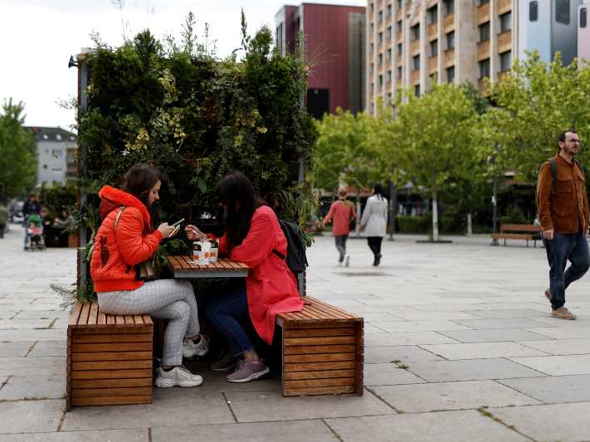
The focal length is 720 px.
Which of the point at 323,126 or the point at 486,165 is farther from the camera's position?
the point at 323,126

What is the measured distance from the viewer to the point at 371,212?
1660 cm

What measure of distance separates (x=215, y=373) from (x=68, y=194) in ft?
61.0

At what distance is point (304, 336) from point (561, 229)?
4.46 metres

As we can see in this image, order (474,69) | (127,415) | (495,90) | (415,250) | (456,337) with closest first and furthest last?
(127,415)
(456,337)
(415,250)
(495,90)
(474,69)

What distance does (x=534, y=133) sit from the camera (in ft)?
91.9

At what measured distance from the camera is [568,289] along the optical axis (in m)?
11.7

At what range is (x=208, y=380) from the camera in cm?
521

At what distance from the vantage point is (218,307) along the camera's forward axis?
5314mm

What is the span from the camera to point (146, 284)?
4946mm

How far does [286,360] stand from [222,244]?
1.27 metres

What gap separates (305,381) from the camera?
477 cm

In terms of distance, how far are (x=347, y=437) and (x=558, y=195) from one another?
5.22m

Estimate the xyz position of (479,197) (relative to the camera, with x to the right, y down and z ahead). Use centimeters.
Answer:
(1052, -133, 4115)

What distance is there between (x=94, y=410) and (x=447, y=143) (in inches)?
1169

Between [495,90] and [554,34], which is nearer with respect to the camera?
[495,90]

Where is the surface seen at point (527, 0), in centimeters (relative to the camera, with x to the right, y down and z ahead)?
(1427, -1355, 4419)

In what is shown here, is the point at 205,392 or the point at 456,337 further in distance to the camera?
the point at 456,337

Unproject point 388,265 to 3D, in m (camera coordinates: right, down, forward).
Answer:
(2.30, 1.10, 17.70)

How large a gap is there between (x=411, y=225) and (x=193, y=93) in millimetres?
42227

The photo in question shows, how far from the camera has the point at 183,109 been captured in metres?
5.94

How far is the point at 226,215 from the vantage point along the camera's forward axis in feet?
17.8

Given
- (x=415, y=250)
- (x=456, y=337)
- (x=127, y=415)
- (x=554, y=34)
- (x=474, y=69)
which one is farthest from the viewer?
(x=474, y=69)
